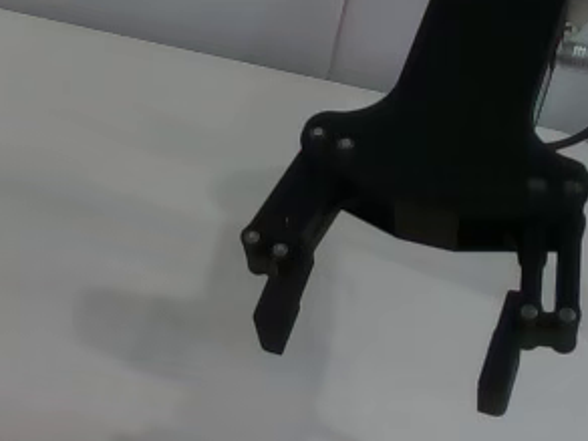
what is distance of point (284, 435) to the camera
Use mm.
Around 494 mm.
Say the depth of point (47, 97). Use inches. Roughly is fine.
Its depth is about 29 in.
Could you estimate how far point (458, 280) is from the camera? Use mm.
It's 647 mm away.
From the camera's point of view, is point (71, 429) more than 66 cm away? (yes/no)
no
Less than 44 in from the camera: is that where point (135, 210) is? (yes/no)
yes
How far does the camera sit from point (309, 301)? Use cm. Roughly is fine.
It's about 59 cm away.
